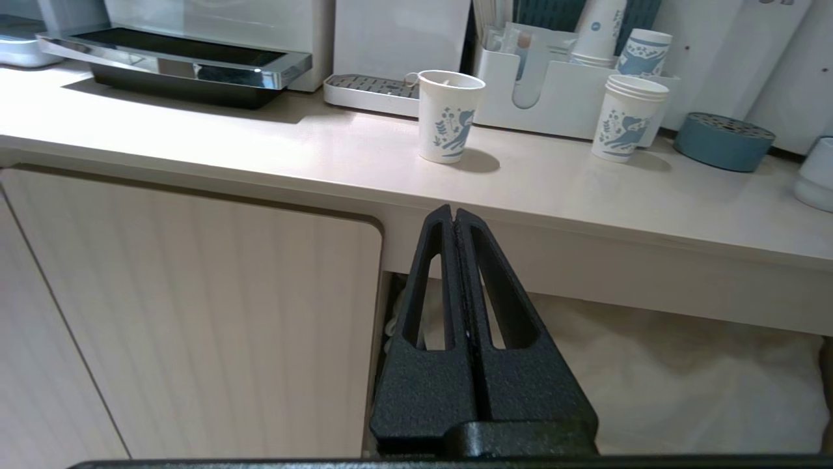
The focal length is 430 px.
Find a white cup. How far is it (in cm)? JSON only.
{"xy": [450, 88], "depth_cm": 43.5}
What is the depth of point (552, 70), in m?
0.575
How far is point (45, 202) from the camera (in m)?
0.452
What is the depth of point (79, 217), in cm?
45.8
